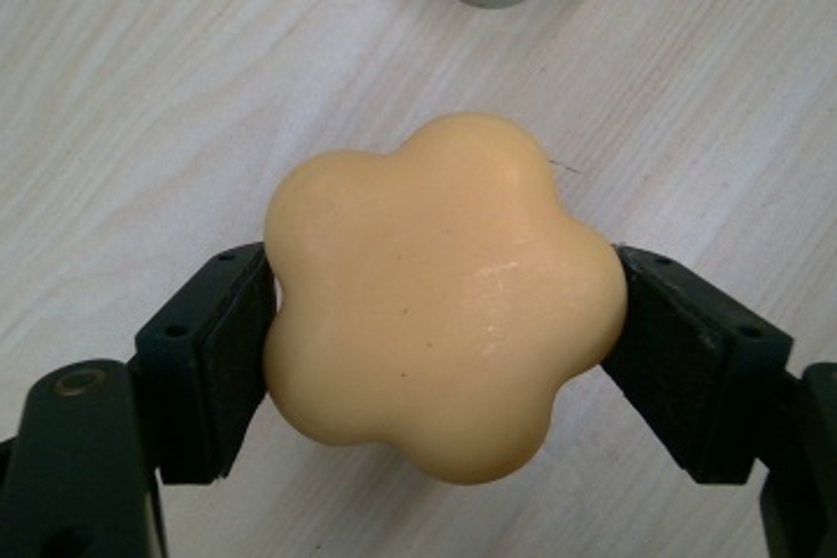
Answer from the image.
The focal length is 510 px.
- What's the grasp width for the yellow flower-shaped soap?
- 5.8 cm
